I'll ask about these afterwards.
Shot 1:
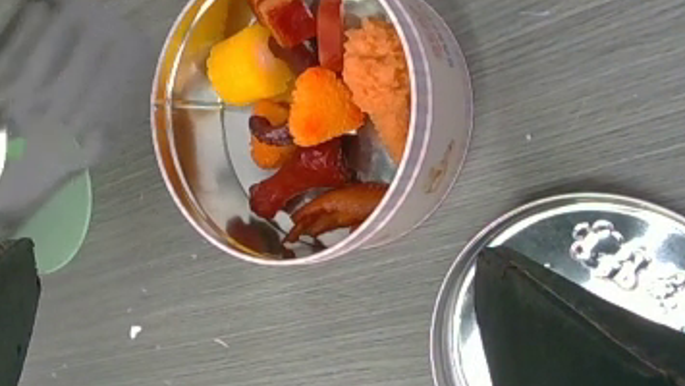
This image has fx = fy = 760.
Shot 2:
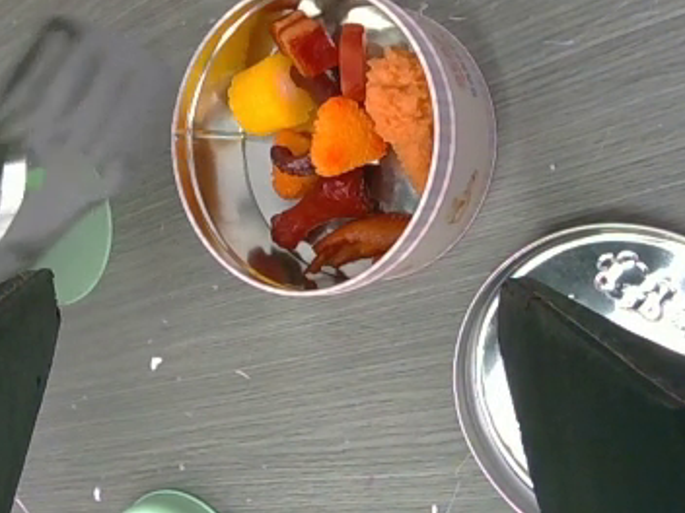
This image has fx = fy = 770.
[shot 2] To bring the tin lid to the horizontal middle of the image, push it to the left.
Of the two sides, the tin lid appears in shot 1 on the right.
